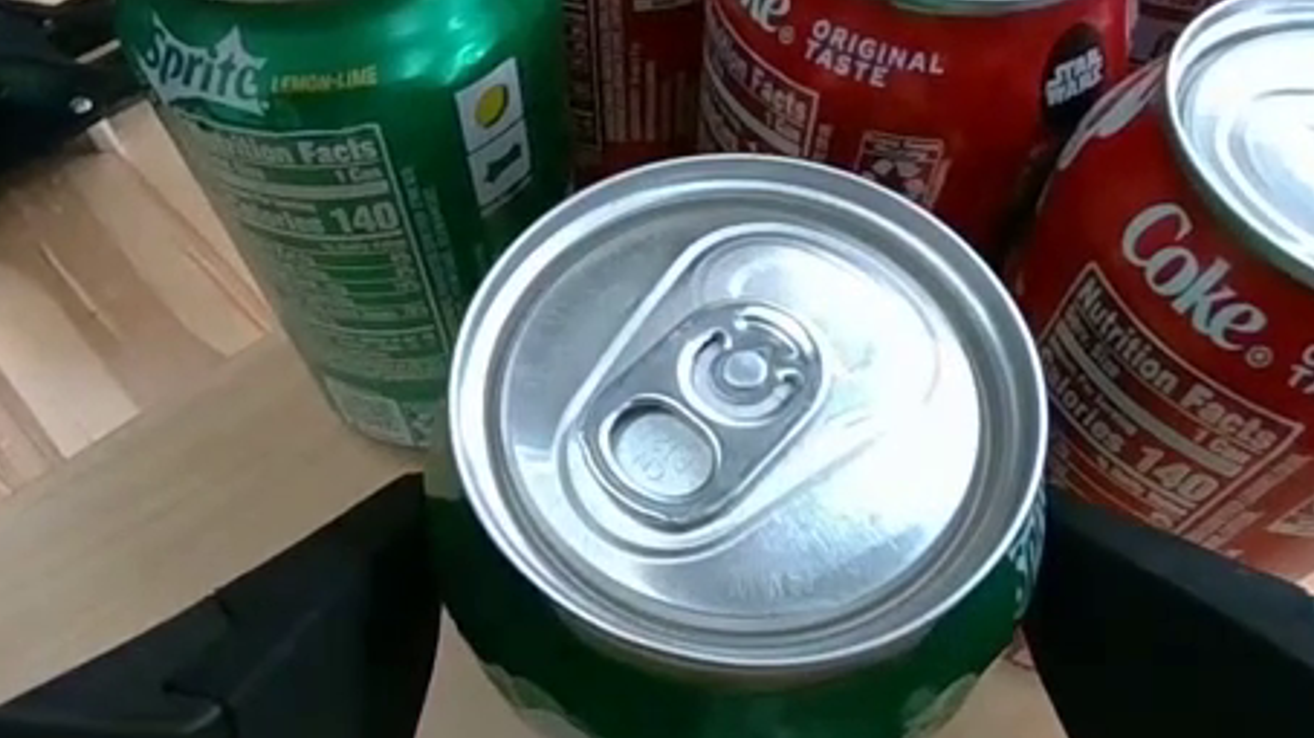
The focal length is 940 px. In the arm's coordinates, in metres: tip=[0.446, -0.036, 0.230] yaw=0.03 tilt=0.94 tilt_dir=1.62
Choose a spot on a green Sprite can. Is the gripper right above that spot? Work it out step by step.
Green Sprite can: pixel (340, 108)
Where the gripper would land: (750, 511)
Error right in the image: about -0.053 m
Error up in the image: about 0.053 m
Image right, in the arm's axes = (cos(yaw), sin(yaw)) = (cos(0.03), sin(0.03)) = (1.000, 0.030)
Image up, in the arm's axes = (-sin(yaw), cos(yaw)) = (-0.030, 1.000)
Move = error right * image right + error up * image up = -0.053 * (1.000, 0.030) + 0.053 * (-0.030, 1.000) = (-0.055, 0.051) m
New position = tip + move = (0.446, -0.036) + (-0.055, 0.051) = (0.391, 0.015) m
Length of the move = sqrt((-0.055)^2 + 0.051^2) = 0.075 m
Lined up (within 0.02 m)? 0.075 >= 0.02, so no
